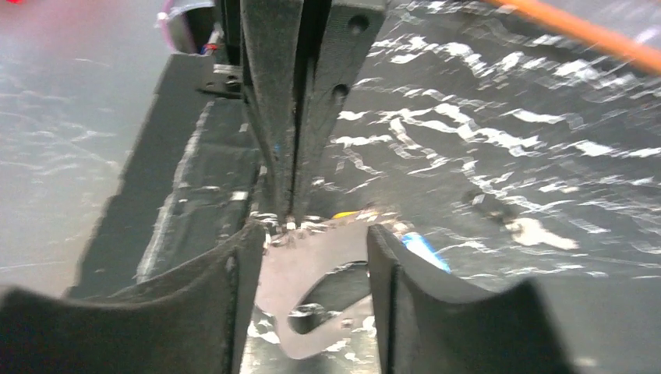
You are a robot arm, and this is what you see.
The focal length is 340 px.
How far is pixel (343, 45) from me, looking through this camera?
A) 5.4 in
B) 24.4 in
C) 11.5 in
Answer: A)
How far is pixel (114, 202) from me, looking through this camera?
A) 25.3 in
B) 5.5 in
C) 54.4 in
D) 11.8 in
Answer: D)
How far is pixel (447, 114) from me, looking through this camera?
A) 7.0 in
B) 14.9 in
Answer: B)
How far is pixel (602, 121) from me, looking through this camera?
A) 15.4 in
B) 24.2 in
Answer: A)
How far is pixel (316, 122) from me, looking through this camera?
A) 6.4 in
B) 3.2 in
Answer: A)
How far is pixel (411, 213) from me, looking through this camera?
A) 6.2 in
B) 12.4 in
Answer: B)
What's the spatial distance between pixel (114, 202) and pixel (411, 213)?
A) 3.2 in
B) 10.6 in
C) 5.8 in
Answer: B)
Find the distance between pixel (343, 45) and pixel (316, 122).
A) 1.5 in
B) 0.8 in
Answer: A)
